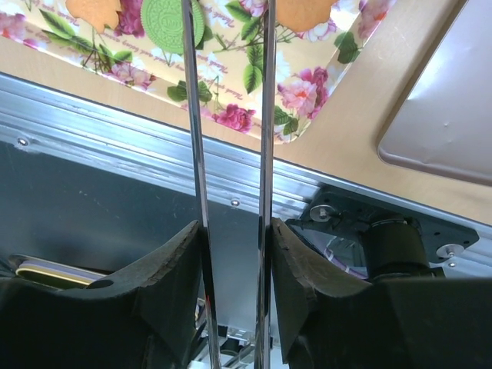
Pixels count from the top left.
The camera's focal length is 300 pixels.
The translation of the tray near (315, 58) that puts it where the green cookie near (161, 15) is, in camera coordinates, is 109 mm to the left, 22 mm up and 18 mm back.
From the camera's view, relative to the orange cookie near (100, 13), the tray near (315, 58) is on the right.
